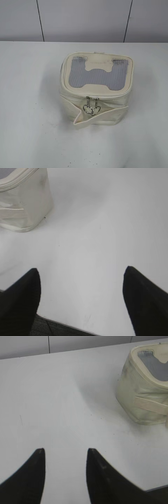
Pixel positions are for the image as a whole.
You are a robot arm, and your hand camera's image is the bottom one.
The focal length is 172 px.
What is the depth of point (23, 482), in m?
0.076
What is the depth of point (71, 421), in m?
0.446
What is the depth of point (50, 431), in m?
0.425
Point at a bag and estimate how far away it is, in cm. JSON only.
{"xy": [145, 385], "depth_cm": 35.2}
